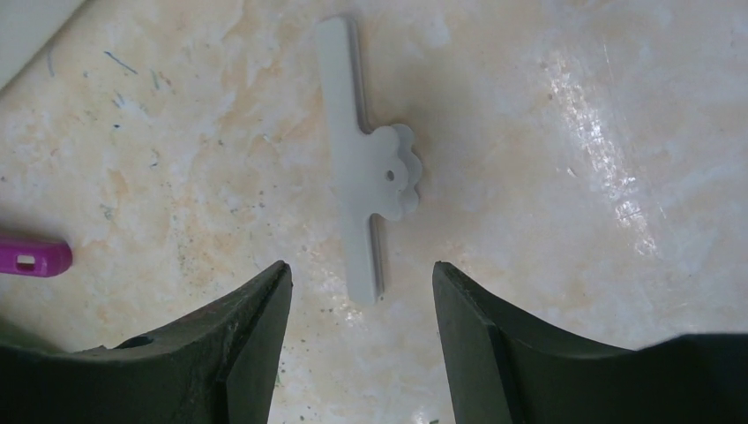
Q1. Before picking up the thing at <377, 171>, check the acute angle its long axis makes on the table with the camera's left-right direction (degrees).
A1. about 84 deg

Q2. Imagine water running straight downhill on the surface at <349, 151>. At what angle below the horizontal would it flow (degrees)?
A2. about 22 deg

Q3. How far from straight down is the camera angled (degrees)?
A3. about 22 deg

